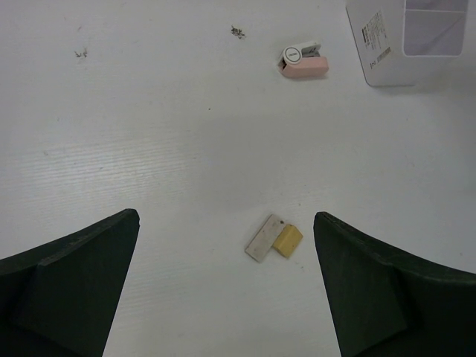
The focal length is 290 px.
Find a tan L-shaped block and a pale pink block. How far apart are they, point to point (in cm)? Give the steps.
Tan L-shaped block: at (274, 238), depth ≈ 32.5 cm
Pale pink block: at (304, 65), depth ≈ 37.3 cm
Offset across the image ≈ 21.8 cm
Depth offset = 37.3 - 32.5 = 4.8 cm
Straight-line distance = √(offset across the image² + depth offset²) = √(21.8² + 4.8²) = 22.3 cm
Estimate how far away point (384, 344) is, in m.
0.08
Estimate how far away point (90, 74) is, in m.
0.34
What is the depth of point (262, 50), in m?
0.39
